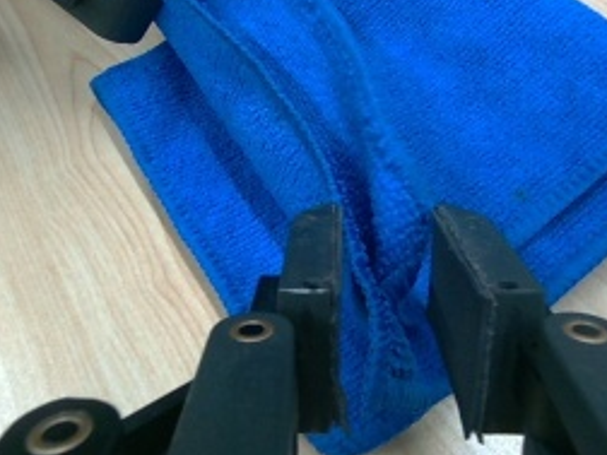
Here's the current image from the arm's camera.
(1) I need to know: is the spot at pixel (174, 367) over 25cm from the camera?
Solution: no
(2) Along the viewing direction, how far away is the spot at pixel (391, 352), in cm? Digits only.
Solution: 9.7
(3) Is the spot at pixel (275, 32) or is the spot at pixel (148, 179) the farther one from the camera?
Solution: spot at pixel (148, 179)
